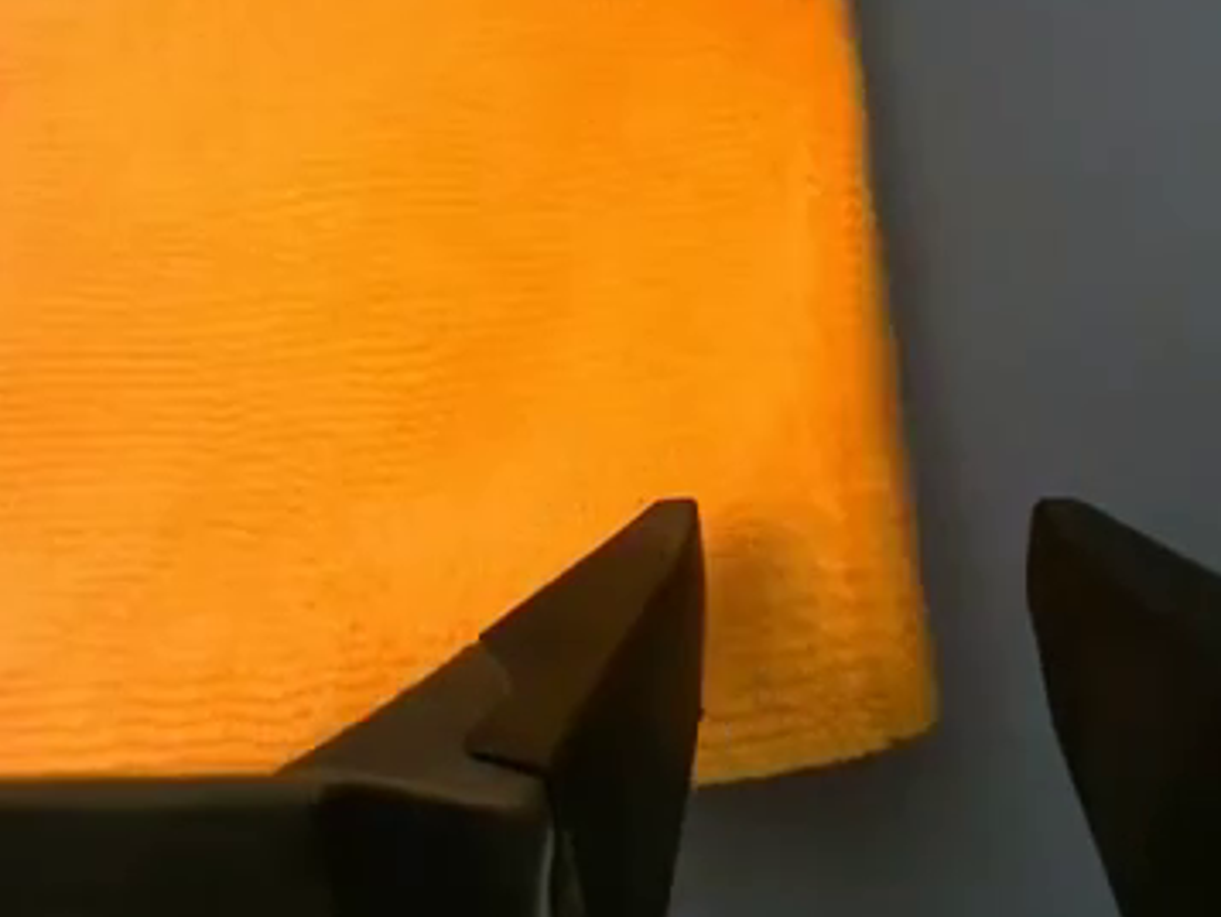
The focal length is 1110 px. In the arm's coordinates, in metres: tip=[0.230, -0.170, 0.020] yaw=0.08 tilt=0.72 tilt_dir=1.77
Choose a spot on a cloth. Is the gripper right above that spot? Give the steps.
Cloth: at (172, 251)
Going straight down, the gripper lands at: (867, 582)
Offset right in the picture ≈ -0.090 m
Offset up in the picture ≈ 0.044 m
Picture right, in the arm's axes = (cos(yaw), sin(yaw)) = (cos(0.08), sin(0.08)) = (0.997, 0.080)
Picture up, in the arm's axes = (-sin(yaw), cos(yaw)) = (-0.080, 0.997)
Move = offset right × picture right + offset up × picture up = -0.090 × (0.997, 0.080) + 0.044 × (-0.080, 0.997) = (-0.093, 0.037) m
Goal = tip + move = (0.230, -0.170) + (-0.093, 0.037) = (0.137, -0.133) m
Distance to move = √((-0.093)² + 0.037²) = 0.100 m
Lined up (within 0.02 m)? 0.100 ≥ 0.02, so no
